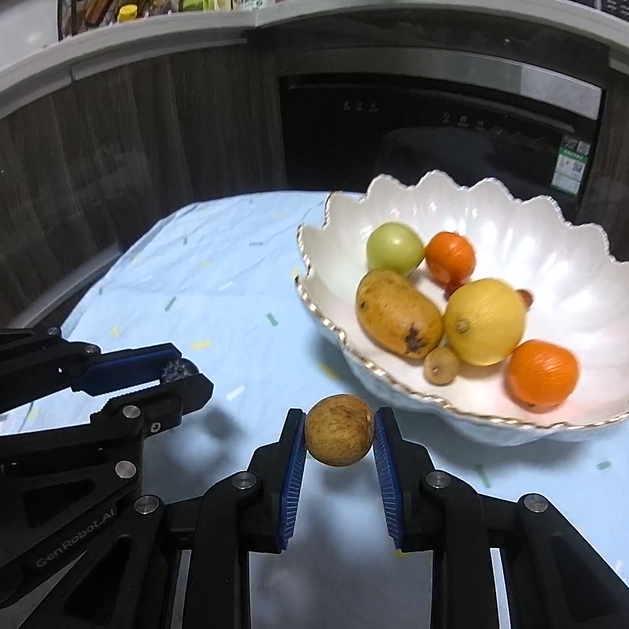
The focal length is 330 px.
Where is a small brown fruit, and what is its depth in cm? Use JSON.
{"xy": [338, 425], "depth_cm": 10.6}
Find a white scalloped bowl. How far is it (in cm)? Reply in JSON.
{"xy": [590, 307], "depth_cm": 22.4}
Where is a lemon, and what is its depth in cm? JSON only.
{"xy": [483, 316], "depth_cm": 17.0}
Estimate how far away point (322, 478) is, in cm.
16.6
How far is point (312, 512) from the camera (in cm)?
15.2
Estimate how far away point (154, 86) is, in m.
0.371
